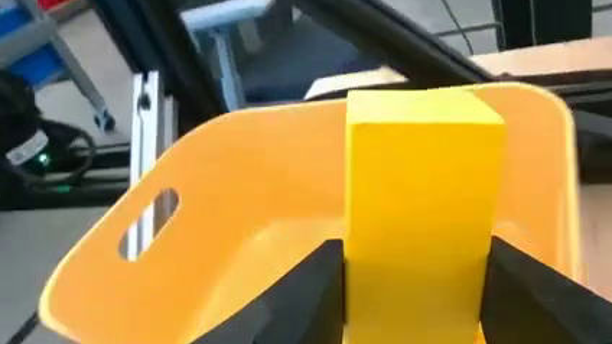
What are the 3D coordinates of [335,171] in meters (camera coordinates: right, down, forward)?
(0.018, 0.000, 0.266)

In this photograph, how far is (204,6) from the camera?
118.8cm

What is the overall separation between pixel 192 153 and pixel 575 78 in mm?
254

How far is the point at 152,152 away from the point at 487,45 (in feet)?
6.594

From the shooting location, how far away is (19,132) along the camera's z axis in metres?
0.451

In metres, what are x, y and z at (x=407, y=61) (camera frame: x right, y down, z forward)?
(0.053, -0.057, 0.238)

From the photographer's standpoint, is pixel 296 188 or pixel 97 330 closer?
pixel 97 330

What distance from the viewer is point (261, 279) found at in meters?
0.271

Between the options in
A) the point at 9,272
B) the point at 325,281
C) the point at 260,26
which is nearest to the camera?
the point at 325,281

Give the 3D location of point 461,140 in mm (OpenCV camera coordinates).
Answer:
(29, -6, 83)

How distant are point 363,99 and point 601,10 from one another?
8.372 ft

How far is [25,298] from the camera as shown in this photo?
5.730 feet

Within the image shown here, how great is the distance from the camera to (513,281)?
0.077 metres

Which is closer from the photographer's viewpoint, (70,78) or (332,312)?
(332,312)

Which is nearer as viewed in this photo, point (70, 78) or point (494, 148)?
point (494, 148)

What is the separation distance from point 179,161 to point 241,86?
98.3 centimetres

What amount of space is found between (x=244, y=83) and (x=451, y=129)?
3.954ft

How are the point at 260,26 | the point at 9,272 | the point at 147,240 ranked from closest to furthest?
1. the point at 147,240
2. the point at 260,26
3. the point at 9,272

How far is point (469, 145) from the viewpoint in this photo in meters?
0.083

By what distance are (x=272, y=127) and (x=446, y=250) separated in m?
0.187

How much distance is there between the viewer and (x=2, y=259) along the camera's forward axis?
2022 mm

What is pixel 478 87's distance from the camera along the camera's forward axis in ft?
0.675

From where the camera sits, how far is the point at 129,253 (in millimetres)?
246
